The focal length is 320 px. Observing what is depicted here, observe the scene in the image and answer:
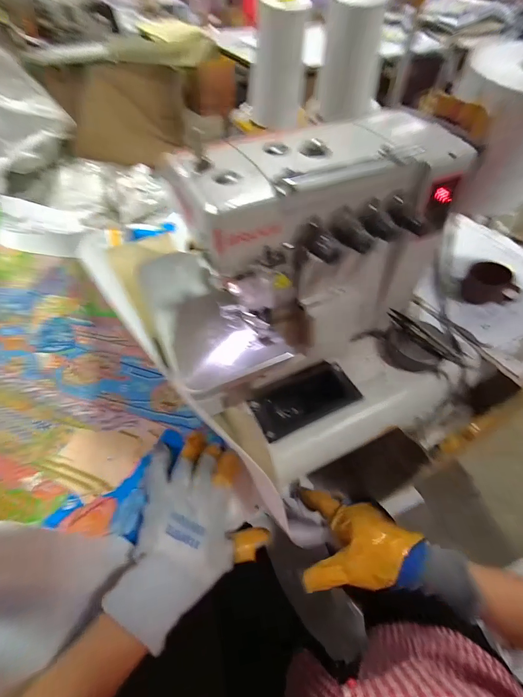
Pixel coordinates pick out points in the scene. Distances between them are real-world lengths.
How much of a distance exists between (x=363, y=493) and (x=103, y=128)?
2.700 metres

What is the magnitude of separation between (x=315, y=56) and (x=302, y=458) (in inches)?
25.78

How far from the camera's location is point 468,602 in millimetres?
281

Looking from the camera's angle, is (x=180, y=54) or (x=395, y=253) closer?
(x=395, y=253)

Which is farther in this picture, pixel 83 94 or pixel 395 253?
pixel 83 94

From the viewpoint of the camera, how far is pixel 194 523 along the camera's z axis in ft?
0.963

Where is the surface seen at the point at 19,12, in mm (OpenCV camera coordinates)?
(-1326, -1843, 1755)

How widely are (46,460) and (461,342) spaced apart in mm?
554

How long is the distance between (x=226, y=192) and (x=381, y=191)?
0.494ft

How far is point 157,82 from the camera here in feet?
6.921

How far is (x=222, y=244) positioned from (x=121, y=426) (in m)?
0.254

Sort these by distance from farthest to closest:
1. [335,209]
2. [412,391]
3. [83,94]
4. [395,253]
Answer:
1. [83,94]
2. [412,391]
3. [395,253]
4. [335,209]

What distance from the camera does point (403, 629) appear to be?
399 mm

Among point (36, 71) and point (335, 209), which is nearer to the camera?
point (335, 209)

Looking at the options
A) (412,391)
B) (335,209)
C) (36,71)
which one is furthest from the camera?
(36,71)

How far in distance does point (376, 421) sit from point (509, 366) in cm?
21.5

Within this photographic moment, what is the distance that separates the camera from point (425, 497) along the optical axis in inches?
46.43

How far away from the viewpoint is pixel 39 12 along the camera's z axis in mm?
1773

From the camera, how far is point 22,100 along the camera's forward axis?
1.804 m

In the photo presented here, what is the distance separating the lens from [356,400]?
0.411 meters

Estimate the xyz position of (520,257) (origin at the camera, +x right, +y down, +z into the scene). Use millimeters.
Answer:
(467, -165, 577)

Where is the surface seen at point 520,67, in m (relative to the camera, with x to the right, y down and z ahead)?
(0.317, -0.344, 0.391)

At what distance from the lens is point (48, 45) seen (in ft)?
6.035
